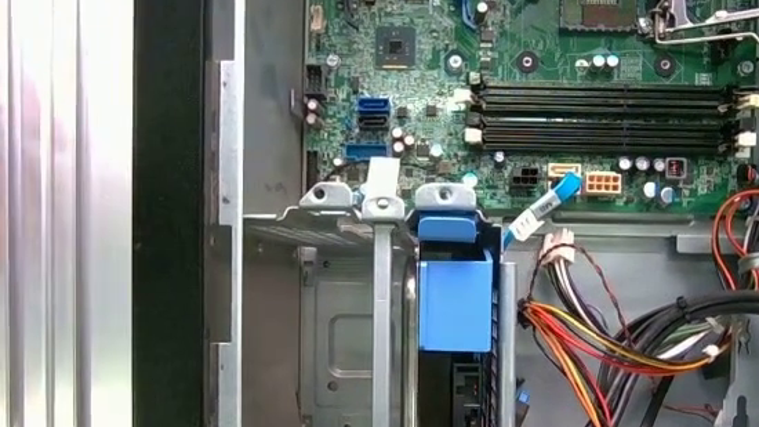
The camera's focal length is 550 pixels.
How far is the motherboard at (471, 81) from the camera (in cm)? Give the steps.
Physical size ≈ 24.2 cm
Edge pixels: (305, 80), (754, 83)
Apparent size = √((754 - 305)² + (83 - 80)²) = 449 px
Distance from the camera = focal length · physical size / apparent size = 550 · 24.2 / 449 = 29.6 cm
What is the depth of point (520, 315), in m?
0.281
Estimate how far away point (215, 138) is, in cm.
14.5
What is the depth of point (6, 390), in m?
0.317
